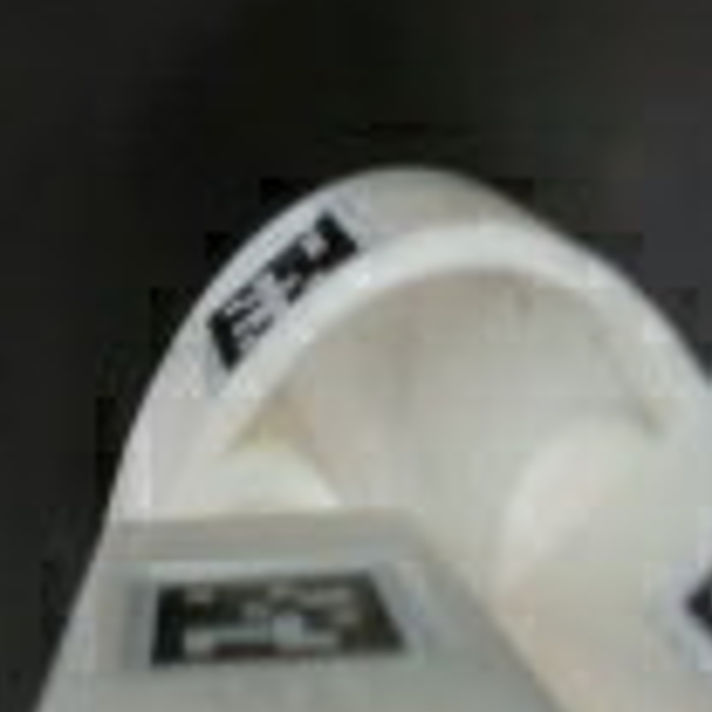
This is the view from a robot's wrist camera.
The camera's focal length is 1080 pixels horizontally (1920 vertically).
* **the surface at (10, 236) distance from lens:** 156 mm
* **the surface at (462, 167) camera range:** 175 mm
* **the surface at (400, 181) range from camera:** 165 mm
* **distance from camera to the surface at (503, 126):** 176 mm
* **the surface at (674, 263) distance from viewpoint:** 187 mm
